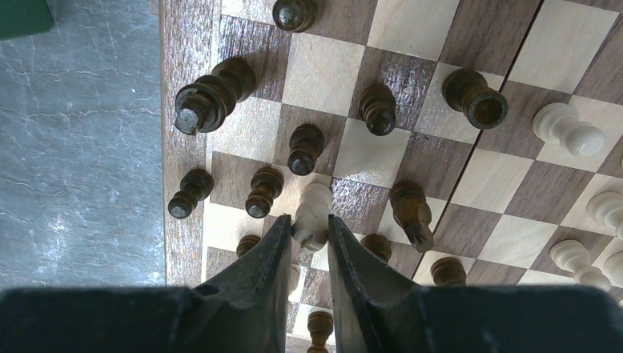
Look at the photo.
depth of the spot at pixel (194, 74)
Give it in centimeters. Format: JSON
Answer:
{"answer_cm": 15.1}
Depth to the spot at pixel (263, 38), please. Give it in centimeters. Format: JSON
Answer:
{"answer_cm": 14.1}
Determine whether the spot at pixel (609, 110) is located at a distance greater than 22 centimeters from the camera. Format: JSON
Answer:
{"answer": false}
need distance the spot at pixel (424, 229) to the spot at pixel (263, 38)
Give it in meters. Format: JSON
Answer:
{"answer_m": 0.100}
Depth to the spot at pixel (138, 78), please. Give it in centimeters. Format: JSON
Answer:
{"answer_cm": 17.9}
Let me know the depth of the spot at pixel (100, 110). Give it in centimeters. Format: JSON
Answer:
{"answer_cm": 19.0}
